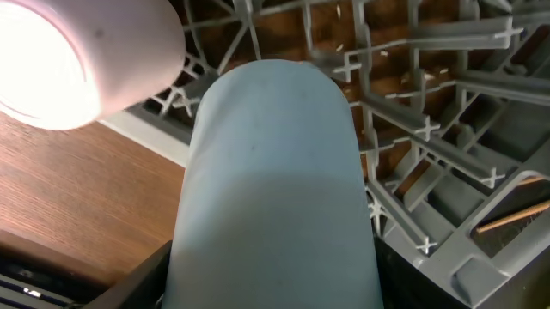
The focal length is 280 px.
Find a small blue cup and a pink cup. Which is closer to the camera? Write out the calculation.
Small blue cup: pixel (271, 172), depth: about 7.8 cm
Pink cup: pixel (77, 59), depth: about 10.4 cm
Depths: 7.8 < 10.4
Closer: small blue cup
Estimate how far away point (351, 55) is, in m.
0.199
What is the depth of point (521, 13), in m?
0.189
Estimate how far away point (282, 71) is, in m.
0.099
